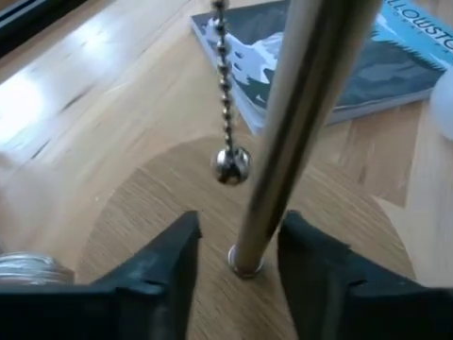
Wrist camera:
### Lateral offset, tool tip to the lamp rod @ (286, 132)?
Right by 0.6 centimetres

### Find the gripper-frame vertical offset from the pointing axis to the lamp rod @ (286, 132).
Up by 4.1 centimetres

